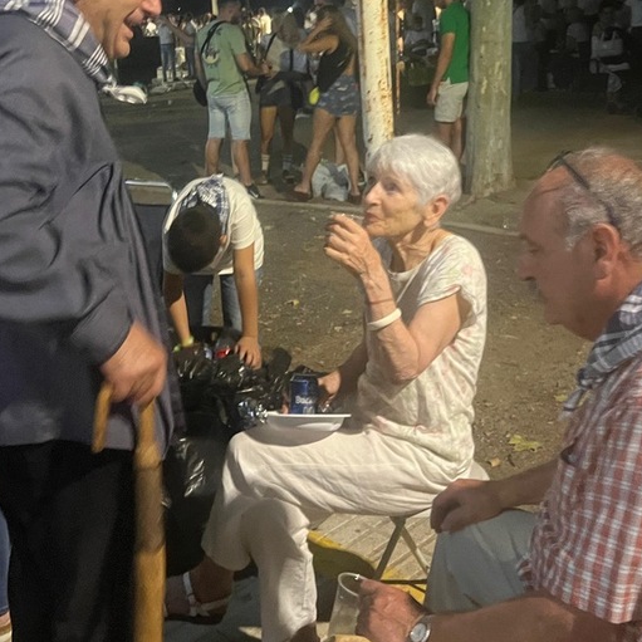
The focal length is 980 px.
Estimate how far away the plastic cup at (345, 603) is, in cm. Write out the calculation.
Edge pixels: (351, 572), (341, 635)
Real span ~ 13.1 cm
Span in pixels = sqrt((351 - 341)**2 + (635 - 572)**2) = 64 px
Distance from the camera = focal length * real span / span in pixels = 980 * 13.1 / 64 = 200.6 cm
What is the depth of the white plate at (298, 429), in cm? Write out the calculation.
Edge pixels: (249, 427), (339, 429)
Real span ~ 24.0 cm
Span in pixels = sqrt((339 - 249)**2 + (429 - 427)**2) = 90 px
Distance from the camera = focal length * real span / span in pixels = 980 * 24.0 / 90 = 261.3 cm
